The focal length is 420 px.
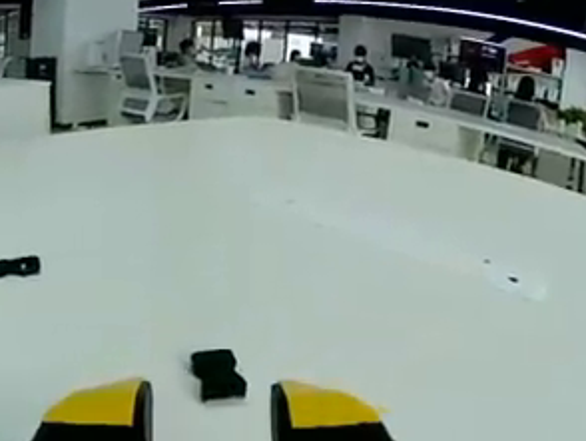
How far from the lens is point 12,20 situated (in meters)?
4.05

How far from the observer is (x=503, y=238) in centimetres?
42.2

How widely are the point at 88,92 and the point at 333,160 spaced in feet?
13.07

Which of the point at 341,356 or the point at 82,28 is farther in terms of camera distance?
the point at 82,28

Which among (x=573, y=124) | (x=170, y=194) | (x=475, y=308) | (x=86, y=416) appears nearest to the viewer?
(x=86, y=416)

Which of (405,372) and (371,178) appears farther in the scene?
(371,178)

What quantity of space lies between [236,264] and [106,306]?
102mm

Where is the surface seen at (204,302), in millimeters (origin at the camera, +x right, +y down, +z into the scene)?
(-52, 50, 245)

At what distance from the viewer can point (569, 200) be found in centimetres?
66.5

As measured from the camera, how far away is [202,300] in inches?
9.70

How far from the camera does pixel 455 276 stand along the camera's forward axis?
0.33m

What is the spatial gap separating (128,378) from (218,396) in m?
0.04

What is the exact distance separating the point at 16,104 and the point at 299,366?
214.6 cm

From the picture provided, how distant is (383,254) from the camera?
348 mm

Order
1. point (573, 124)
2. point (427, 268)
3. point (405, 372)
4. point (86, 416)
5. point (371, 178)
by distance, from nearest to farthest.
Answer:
1. point (86, 416)
2. point (405, 372)
3. point (427, 268)
4. point (371, 178)
5. point (573, 124)

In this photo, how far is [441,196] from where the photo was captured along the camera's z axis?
54.8 centimetres

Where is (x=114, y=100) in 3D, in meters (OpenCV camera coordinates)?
(-1.671, -1.144, 3.601)

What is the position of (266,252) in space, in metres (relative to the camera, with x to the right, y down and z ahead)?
(-0.021, 0.025, 0.324)

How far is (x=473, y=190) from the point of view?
0.61m

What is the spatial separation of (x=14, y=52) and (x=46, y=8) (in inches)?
46.16

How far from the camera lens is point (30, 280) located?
0.23m

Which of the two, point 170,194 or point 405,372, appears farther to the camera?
point 170,194

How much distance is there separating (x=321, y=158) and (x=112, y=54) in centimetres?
384.3
